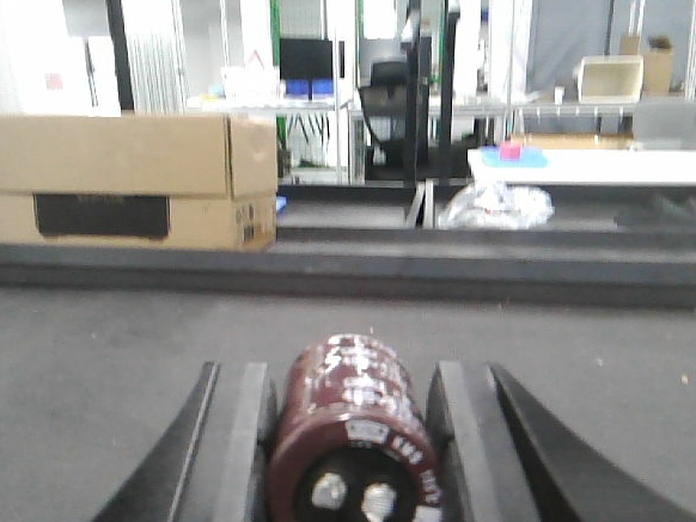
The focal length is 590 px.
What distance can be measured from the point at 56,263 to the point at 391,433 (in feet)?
3.407

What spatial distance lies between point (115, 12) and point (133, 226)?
1106 millimetres

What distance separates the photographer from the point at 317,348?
14.2 centimetres

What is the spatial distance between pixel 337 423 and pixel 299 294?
2.871 feet

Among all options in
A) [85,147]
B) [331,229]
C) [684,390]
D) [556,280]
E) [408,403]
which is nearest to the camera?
[408,403]

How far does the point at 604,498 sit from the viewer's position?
0.076 m

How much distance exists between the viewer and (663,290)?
877 mm

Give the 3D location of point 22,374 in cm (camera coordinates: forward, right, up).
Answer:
(76.6, -40.5, -14.1)

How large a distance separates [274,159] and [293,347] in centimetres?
46.2

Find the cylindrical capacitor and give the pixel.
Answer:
(352, 431)

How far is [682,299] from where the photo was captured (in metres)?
0.880

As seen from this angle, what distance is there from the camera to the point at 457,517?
0.085 m

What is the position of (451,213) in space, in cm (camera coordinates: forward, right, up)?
(157.8, 27.1, 12.5)

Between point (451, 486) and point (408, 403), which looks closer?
point (451, 486)

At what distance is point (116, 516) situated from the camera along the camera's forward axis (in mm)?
78

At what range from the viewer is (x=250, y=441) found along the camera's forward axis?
95 millimetres

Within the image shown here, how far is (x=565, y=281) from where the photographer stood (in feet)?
2.927

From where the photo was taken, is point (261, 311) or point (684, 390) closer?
point (684, 390)
